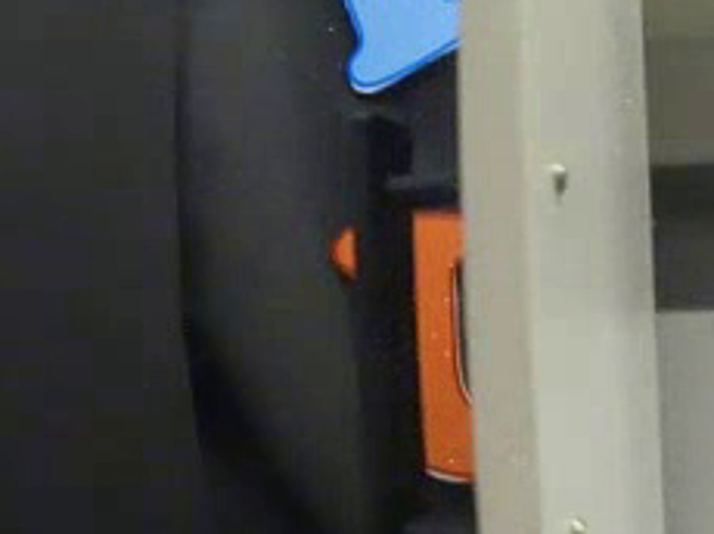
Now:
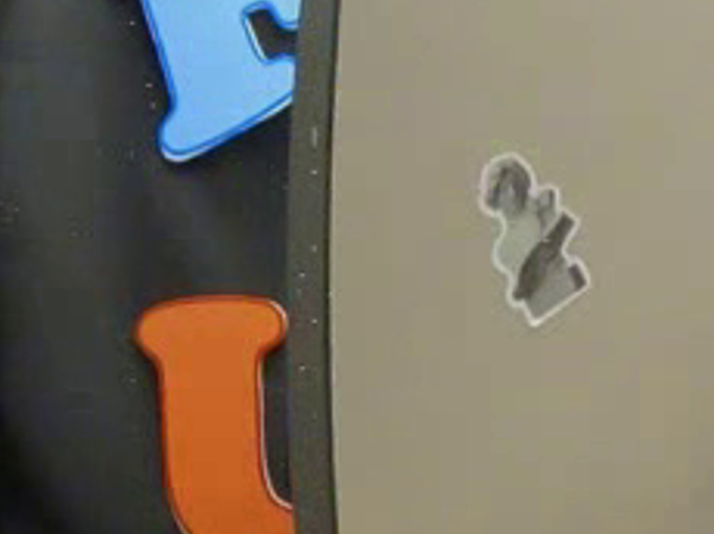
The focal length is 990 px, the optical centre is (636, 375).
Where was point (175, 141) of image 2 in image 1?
[363, 75]
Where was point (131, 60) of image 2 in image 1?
[316, 2]
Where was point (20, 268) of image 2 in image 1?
[218, 198]
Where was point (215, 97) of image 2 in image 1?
[400, 34]
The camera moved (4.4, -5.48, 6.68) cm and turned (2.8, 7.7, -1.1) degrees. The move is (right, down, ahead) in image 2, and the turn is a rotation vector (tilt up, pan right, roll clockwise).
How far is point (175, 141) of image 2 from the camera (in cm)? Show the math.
Match in image 1: (363, 75)
Lens distortion: too large to triangulate
Depth by eye ≈ 87.6 cm
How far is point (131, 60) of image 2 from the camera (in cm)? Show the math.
Match in image 1: (316, 2)
Lens distortion: too large to triangulate
Depth by eye ≈ 87.2 cm
